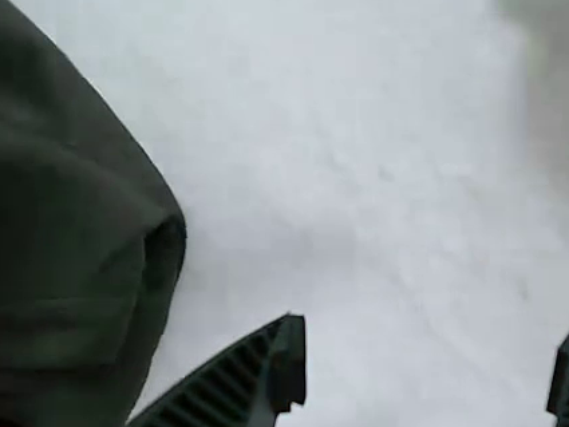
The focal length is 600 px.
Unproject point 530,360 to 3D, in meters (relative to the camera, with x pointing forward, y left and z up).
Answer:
(0.169, -0.072, -0.043)

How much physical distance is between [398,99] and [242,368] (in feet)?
0.311

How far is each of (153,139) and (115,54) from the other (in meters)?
0.027

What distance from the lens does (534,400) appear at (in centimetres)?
17.0

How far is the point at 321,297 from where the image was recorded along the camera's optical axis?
177 mm

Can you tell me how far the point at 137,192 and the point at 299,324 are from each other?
0.192ft

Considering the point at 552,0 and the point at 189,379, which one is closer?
the point at 189,379

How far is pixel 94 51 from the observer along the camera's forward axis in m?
0.185

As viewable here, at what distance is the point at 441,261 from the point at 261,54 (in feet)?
0.259

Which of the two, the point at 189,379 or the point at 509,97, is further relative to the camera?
the point at 509,97

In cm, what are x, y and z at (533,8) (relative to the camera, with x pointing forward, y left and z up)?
(16.8, -7.0, 5.7)

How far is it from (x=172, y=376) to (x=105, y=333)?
3.9 cm

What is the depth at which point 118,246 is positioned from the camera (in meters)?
0.152

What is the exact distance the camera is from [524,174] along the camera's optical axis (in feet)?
0.553

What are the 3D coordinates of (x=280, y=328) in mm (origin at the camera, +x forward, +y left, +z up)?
(127, 1, -24)

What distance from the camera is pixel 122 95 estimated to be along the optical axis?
18.4cm

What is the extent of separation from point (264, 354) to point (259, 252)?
0.205 ft

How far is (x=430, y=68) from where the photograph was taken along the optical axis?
172 mm

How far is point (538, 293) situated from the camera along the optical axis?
0.169 metres

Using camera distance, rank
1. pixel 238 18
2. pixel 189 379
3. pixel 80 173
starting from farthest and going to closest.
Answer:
pixel 238 18
pixel 80 173
pixel 189 379

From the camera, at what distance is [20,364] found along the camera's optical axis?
0.153 meters

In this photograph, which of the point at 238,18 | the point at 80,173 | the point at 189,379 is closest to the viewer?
the point at 189,379

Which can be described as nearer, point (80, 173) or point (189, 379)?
point (189, 379)
